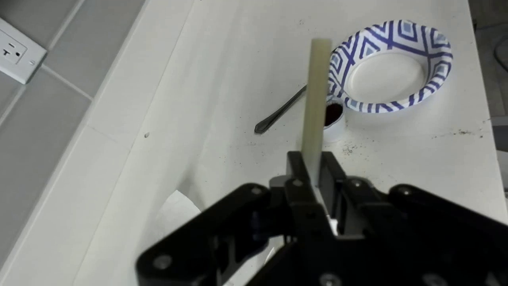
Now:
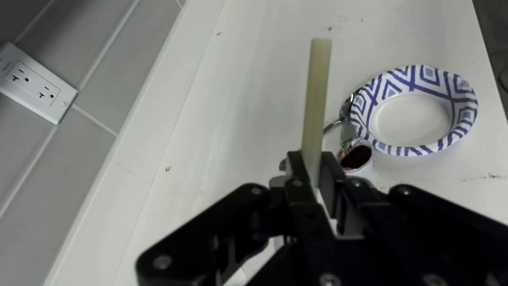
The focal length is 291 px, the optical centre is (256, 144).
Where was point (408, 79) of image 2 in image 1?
[386, 36]
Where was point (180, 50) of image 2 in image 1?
[160, 14]
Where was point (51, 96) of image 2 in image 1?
[17, 54]
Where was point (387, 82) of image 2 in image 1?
[365, 39]
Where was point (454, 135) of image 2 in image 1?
[426, 90]
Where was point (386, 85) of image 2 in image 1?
[364, 43]
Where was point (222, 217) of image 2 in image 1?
on the gripper
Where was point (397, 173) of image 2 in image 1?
[368, 132]
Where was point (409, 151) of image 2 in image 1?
[380, 107]
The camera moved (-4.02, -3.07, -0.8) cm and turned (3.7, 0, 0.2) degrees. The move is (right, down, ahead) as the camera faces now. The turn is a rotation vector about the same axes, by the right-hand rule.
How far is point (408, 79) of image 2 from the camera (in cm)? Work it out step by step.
Same point in image 1: (386, 36)
Lens distortion: small
With the camera's turn undone = (386, 36) rotated by (-3.7, 0, -0.2) degrees = (383, 56)
Parallax in x = 383 - 408 = -25 px
Pixels from centre = 383 - 256 = 127 px
Depth = (focal length * move right - pixels from centre * move ahead) / parallax = (291 * (-4.02) - 127 * (-0.8)) / (-25) = (-1169.82 - (-101.6)) / (-25) = -1068.22 / (-25) = 42.7 cm
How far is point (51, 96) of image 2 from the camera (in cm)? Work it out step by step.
Same point in image 1: (17, 54)
Lens distortion: small
With the camera's turn undone = (17, 54) rotated by (-3.7, 0, -0.2) degrees = (21, 75)
Parallax in x = 21 - 51 = -30 px
Pixels from centre = 21 - 256 = -235 px
Depth = (focal length * move right - pixels from centre * move ahead) / parallax = (291 * (-4.02) - (-235) * (-0.8)) / (-30) = (-1169.82 - 188) / (-30) = -1357.82 / (-30) = 45.3 cm
